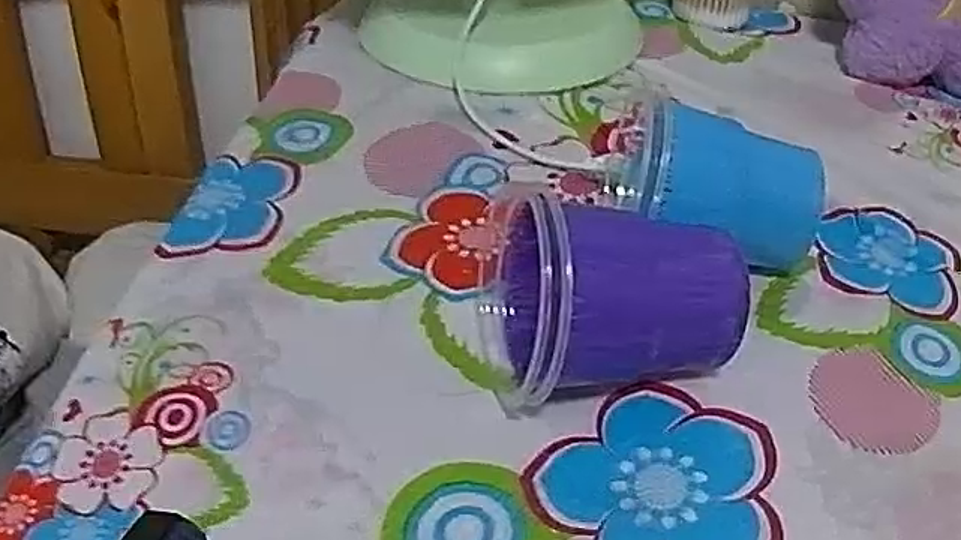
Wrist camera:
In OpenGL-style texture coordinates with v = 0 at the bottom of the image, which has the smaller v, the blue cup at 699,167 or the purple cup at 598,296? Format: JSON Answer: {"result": "the purple cup"}
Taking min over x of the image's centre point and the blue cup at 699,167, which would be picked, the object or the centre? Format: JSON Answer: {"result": "the centre"}
